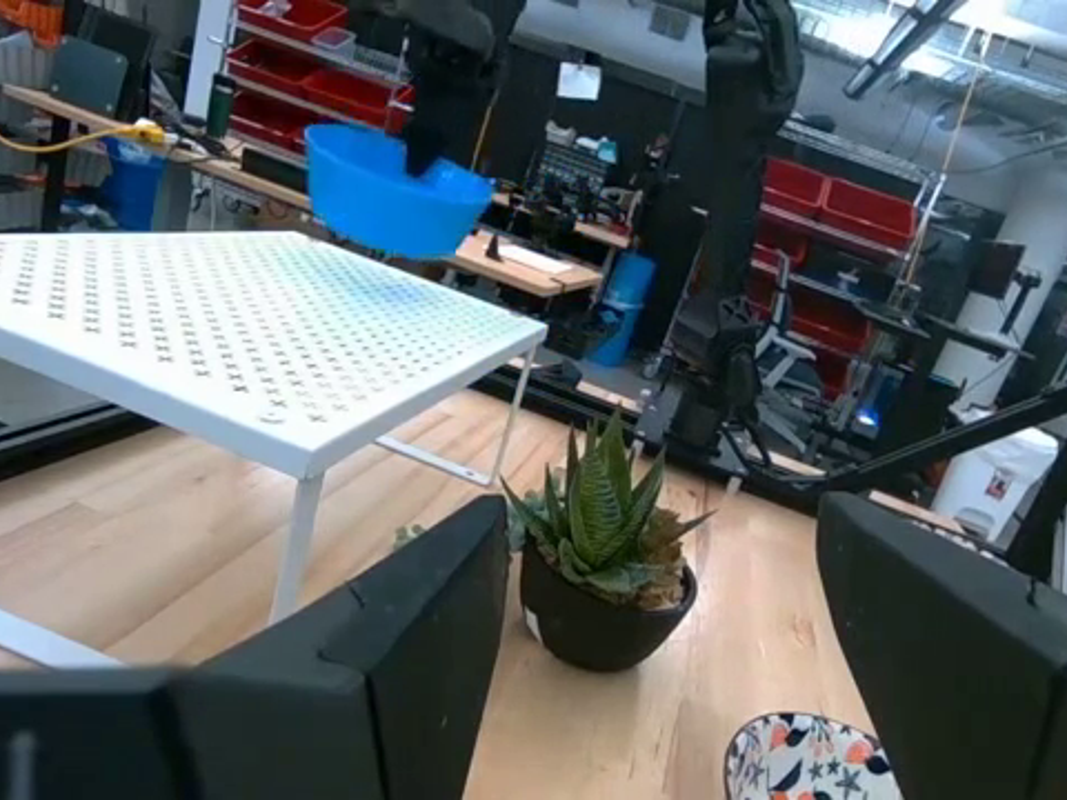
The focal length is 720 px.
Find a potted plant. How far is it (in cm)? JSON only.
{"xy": [605, 574], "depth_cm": 36.0}
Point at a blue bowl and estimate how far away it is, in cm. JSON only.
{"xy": [407, 214], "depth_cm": 41.8}
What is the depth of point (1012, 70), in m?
3.823
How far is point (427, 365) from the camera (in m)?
0.363
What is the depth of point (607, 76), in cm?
359.4
